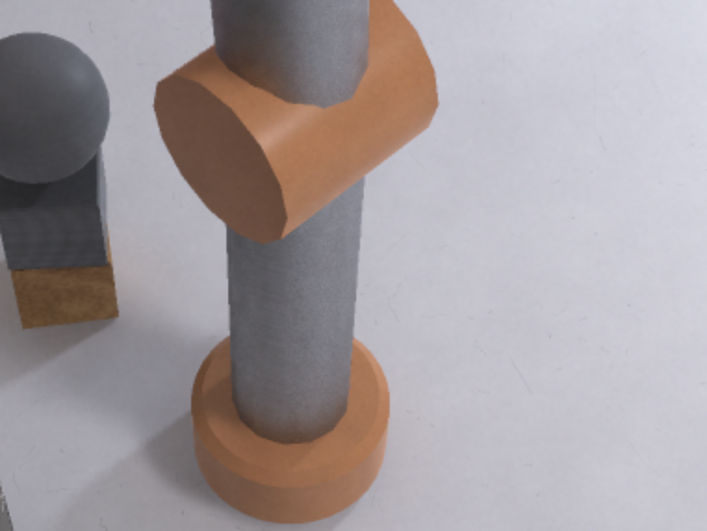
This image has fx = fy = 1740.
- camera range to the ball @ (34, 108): 573 millimeters
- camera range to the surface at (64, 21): 755 millimeters
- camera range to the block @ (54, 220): 610 millimeters
